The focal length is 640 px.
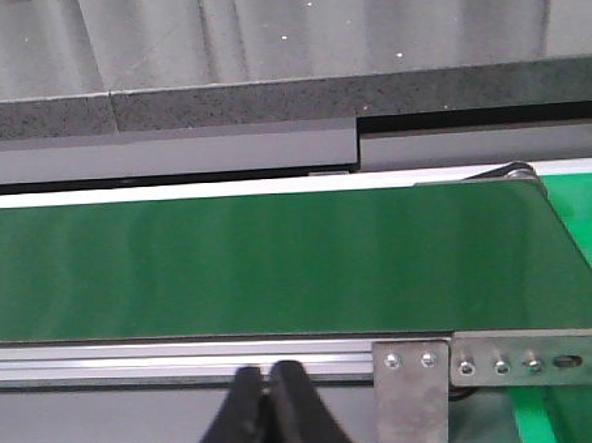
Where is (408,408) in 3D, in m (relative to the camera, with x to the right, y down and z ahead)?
(0.052, 0.087, 0.297)

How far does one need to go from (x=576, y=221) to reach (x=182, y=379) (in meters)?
0.313

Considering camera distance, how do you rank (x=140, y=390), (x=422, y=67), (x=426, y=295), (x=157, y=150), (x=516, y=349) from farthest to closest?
(x=157, y=150) → (x=422, y=67) → (x=140, y=390) → (x=426, y=295) → (x=516, y=349)

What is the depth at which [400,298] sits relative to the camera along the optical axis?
308mm

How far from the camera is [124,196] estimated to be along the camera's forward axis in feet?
1.957

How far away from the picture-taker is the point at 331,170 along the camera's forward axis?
593mm

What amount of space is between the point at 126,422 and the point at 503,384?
0.198 metres

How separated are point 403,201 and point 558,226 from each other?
0.287 feet

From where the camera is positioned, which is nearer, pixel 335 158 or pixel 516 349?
pixel 516 349

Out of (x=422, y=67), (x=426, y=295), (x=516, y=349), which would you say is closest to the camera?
(x=516, y=349)

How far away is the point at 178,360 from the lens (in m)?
0.302

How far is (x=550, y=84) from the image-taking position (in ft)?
1.744

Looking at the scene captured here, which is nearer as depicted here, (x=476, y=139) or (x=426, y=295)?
(x=426, y=295)

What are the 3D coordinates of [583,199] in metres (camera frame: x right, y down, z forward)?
(0.206, -0.016, 0.471)

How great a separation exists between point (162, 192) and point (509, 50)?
1.079ft

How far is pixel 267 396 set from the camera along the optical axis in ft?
0.322

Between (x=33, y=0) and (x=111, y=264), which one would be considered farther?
(x=33, y=0)

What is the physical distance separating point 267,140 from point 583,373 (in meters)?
0.365

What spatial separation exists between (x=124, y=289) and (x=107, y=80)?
31.6 centimetres

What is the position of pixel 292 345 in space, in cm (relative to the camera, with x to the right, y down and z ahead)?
(-0.2, 5.7, 29.2)

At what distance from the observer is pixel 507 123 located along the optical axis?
1.849ft

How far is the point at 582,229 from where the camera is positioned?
465mm

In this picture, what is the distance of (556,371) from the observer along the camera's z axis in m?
0.278
